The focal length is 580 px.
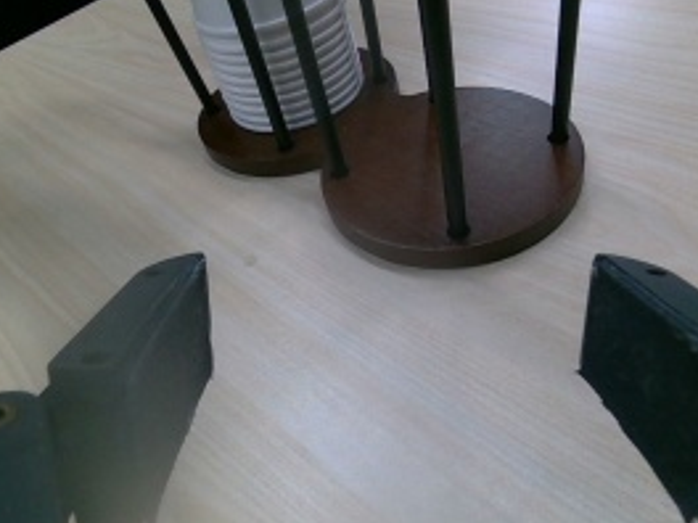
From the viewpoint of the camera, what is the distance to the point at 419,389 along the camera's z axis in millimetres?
180

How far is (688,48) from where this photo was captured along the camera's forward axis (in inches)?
10.82

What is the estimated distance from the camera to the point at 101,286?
246 millimetres

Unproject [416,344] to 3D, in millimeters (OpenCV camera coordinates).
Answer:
(22, 28, 191)

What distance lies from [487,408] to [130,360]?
126 mm

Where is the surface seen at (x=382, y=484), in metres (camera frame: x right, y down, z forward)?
(0.009, 0.063, 0.162)

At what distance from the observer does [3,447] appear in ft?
0.19

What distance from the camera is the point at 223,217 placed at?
0.26 m

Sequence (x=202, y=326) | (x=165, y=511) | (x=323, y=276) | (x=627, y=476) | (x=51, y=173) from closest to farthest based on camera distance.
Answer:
1. (x=202, y=326)
2. (x=627, y=476)
3. (x=165, y=511)
4. (x=323, y=276)
5. (x=51, y=173)

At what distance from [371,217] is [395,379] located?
0.221ft

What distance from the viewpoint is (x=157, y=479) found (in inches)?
2.95

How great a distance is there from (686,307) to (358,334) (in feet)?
0.42

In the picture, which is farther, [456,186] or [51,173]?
[51,173]

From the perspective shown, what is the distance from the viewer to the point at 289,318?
211mm

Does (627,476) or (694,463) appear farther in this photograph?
(627,476)

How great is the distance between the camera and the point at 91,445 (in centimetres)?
6.8

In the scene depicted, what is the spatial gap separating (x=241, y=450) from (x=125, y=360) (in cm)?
12.0

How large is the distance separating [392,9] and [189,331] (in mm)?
340

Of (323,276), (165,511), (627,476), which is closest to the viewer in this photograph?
(627,476)

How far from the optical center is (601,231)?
208mm

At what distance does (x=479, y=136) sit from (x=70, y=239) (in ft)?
0.65

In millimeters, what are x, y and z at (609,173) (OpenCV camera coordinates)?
(104, -35, 227)

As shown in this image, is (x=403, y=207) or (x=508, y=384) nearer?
(x=508, y=384)
